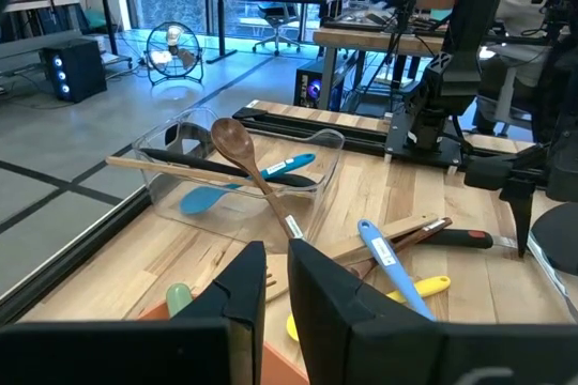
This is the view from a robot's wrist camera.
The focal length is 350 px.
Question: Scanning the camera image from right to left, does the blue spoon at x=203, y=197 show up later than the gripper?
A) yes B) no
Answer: A)

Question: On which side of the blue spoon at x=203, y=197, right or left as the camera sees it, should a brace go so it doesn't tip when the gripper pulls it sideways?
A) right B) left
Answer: A)

